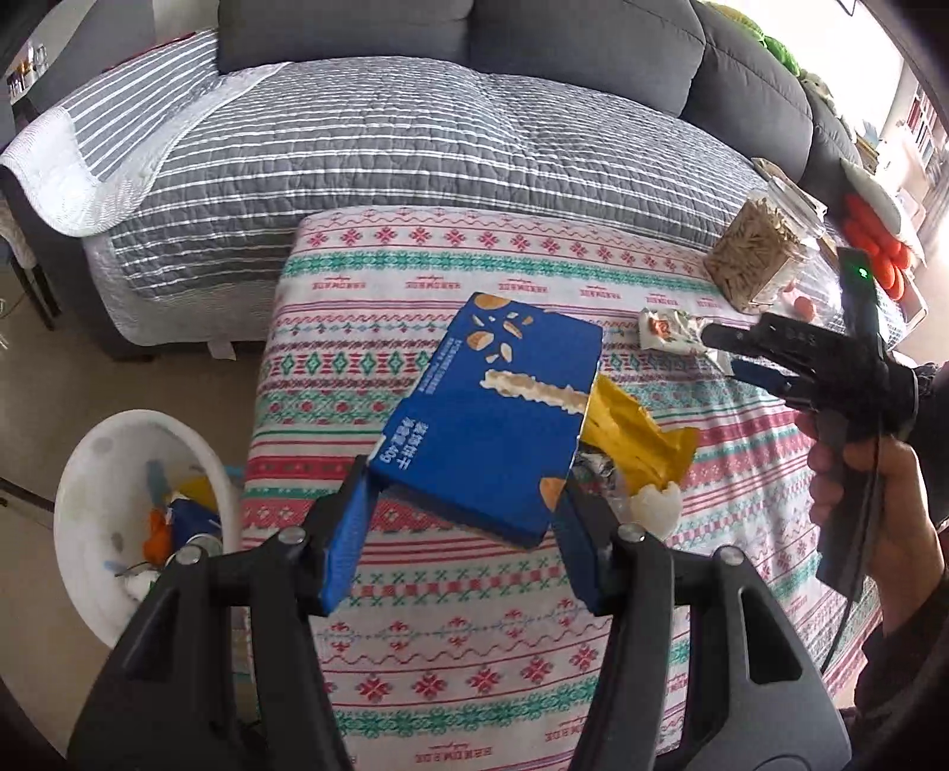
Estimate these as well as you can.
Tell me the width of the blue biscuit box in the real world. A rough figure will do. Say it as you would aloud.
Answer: Fifty-five millimetres
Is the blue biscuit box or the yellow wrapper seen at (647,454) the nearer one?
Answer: The blue biscuit box
